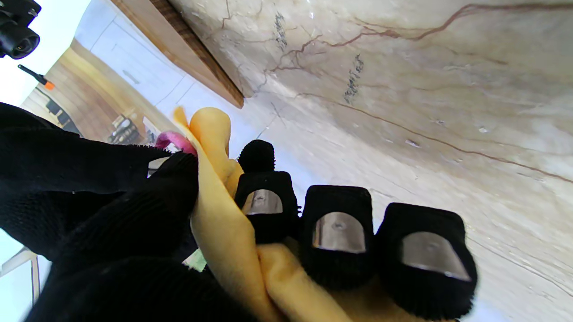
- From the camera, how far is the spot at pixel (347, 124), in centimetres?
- 18.6 cm.
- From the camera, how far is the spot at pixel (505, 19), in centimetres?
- 6.2 cm.
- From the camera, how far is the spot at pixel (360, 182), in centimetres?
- 30.0 cm.
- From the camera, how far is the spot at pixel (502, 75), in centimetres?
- 7.4 cm.
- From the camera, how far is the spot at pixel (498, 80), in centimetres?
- 7.6 cm.
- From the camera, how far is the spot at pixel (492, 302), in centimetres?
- 30.8 cm.
